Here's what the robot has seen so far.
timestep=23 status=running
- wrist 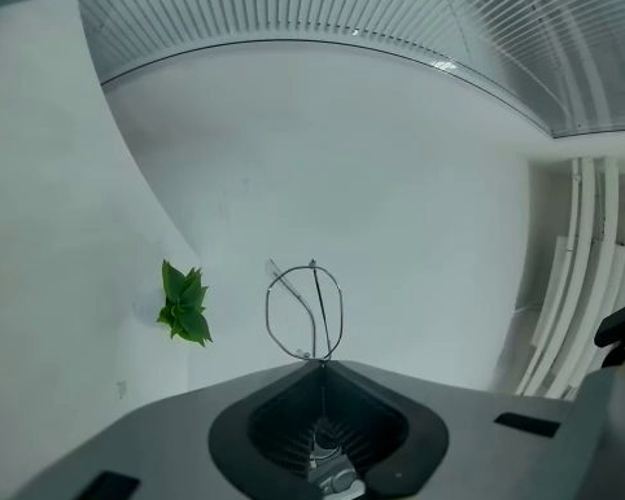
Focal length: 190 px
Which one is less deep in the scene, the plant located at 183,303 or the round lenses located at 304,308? Pretty sure it's the plant.
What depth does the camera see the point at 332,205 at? I'd say 63.6 centimetres.
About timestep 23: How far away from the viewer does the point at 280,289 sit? About 61.6 centimetres from the camera.
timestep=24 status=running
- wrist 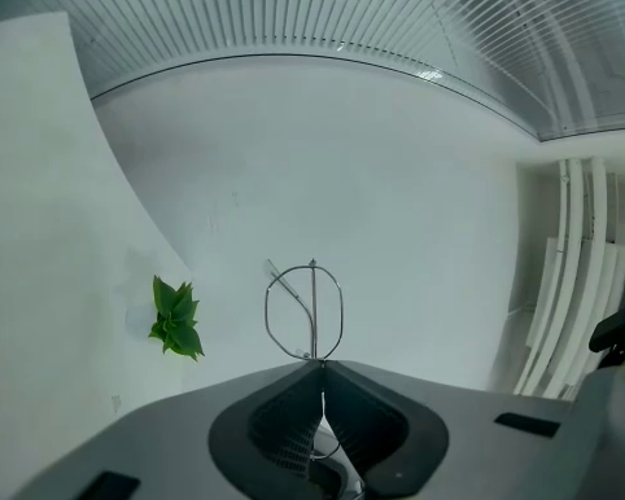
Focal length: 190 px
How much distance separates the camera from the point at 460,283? Maybe 67.0 centimetres.
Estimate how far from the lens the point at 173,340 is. About 29.9 centimetres from the camera.
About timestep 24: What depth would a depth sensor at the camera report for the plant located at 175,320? The camera is 33.4 centimetres from the plant located at 175,320.
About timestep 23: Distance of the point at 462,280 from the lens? 65.1 centimetres or so.
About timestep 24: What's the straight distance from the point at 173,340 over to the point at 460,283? Around 94.5 centimetres, point to point.
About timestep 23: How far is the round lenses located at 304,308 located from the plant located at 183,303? My estimate is 36.3 centimetres.
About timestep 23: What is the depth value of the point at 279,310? That's 61.1 centimetres.
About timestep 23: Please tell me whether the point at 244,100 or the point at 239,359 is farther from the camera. The point at 239,359 is the farther one.
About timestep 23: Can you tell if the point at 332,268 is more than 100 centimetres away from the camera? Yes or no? no
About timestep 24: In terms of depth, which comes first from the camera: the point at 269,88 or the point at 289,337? the point at 269,88
